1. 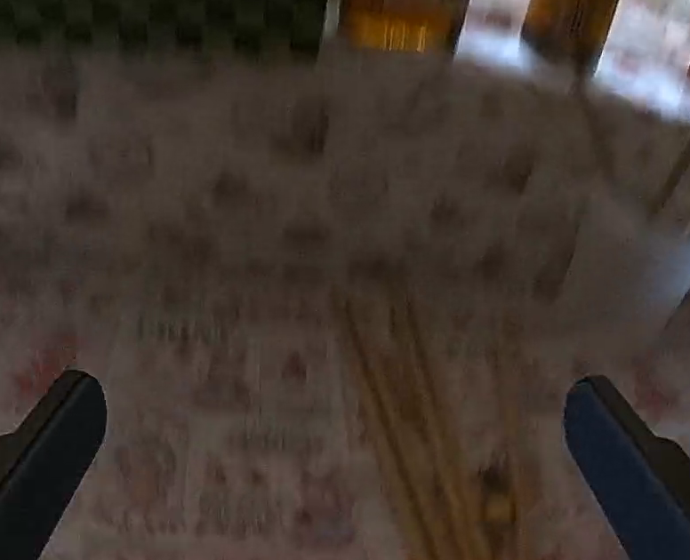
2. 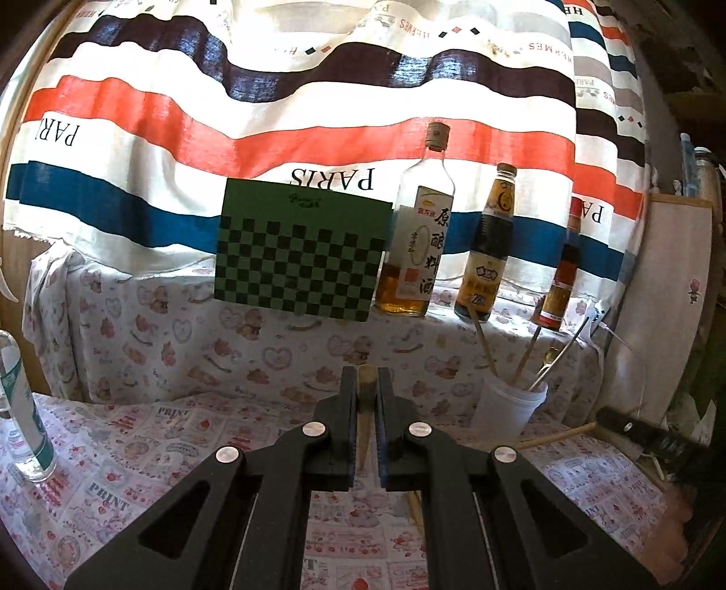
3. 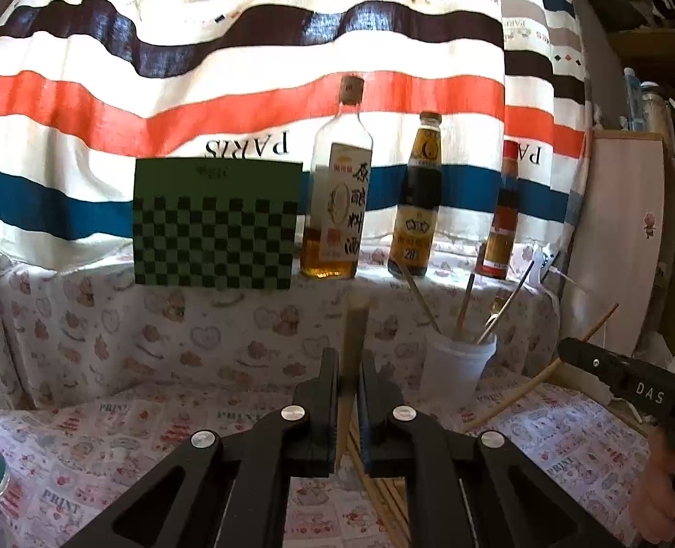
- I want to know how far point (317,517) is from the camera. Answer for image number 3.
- 175 millimetres
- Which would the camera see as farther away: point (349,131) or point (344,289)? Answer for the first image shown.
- point (344,289)
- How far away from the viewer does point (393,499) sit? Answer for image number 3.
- 197 millimetres
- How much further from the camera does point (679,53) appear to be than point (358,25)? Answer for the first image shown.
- 131 millimetres
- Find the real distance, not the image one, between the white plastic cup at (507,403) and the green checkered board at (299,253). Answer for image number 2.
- 304 millimetres
